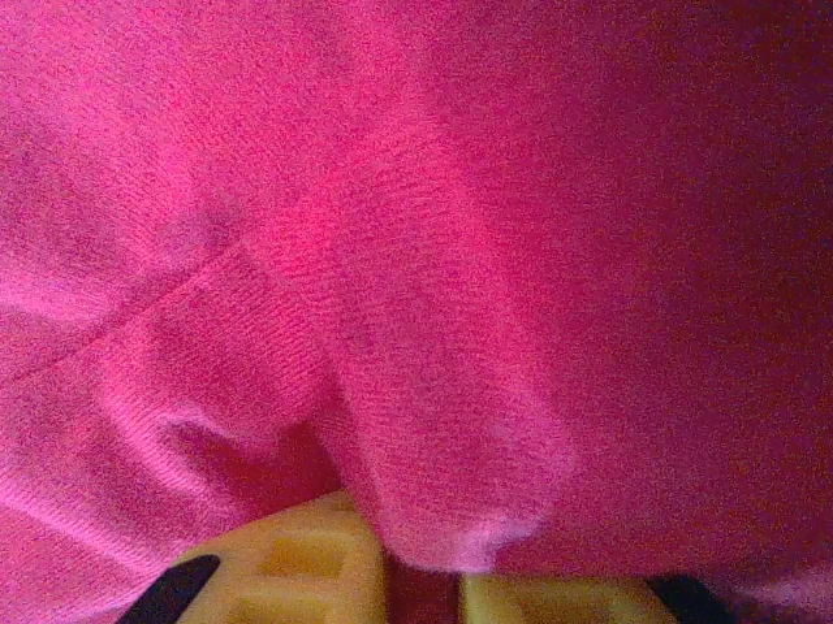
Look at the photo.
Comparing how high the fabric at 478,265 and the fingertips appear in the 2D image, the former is higher.
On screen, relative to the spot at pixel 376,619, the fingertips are higher.
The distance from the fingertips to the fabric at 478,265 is 5.3 centimetres.
